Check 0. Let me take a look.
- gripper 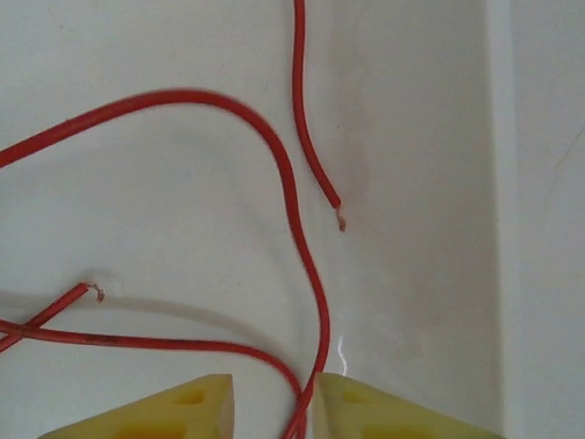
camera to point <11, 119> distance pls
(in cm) 11.6 centimetres.
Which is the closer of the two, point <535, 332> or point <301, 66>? Point <301, 66>.
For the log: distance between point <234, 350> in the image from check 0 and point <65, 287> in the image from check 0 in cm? 5.3 centimetres.
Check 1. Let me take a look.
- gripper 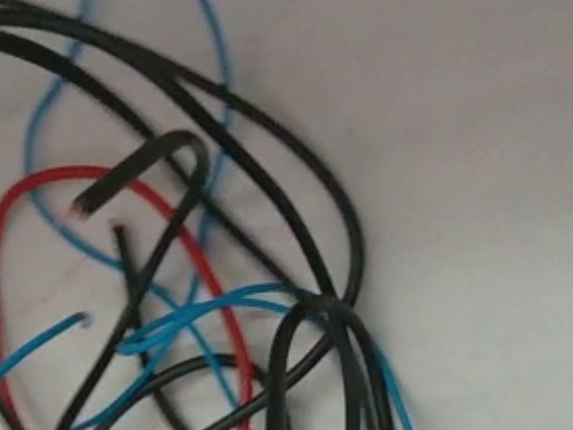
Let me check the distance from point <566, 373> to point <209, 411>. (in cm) 8.5 centimetres.
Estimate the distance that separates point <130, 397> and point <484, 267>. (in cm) 9.4 centimetres.
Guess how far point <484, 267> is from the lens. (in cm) 16.5 centimetres.
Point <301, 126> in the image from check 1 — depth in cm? 17.7 centimetres.
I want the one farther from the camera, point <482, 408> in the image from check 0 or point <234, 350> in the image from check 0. Point <482, 408> in the image from check 0.
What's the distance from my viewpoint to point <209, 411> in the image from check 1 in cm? 19.2 centimetres.
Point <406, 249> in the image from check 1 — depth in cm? 17.1 centimetres.
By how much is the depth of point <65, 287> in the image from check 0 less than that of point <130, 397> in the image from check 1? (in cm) 7.1 centimetres.
